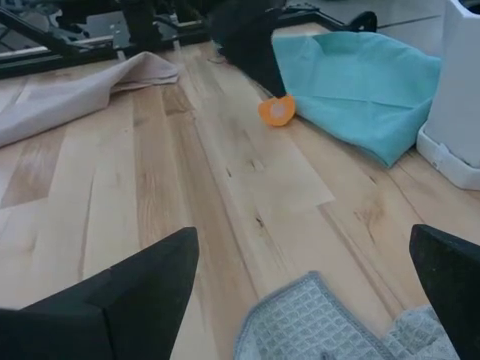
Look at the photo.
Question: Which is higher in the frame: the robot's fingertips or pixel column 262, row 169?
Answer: Pixel column 262, row 169.

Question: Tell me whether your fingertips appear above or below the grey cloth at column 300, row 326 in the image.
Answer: Above.

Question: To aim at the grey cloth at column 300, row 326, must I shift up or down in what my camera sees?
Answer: Down.

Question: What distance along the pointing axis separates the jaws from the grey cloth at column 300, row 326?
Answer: Around 58 mm.

